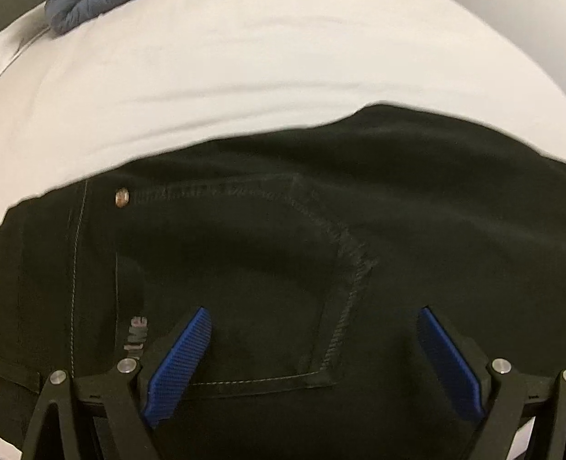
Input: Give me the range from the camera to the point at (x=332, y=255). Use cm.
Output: Around 14.1 cm.
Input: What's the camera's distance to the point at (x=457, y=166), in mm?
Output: Around 158 mm.
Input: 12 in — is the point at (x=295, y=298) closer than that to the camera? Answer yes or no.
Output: yes
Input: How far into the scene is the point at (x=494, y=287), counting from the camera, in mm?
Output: Close to 125 mm.
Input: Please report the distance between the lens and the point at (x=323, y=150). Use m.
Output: 0.166 m from the camera.
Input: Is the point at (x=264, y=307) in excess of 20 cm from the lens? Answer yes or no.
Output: no
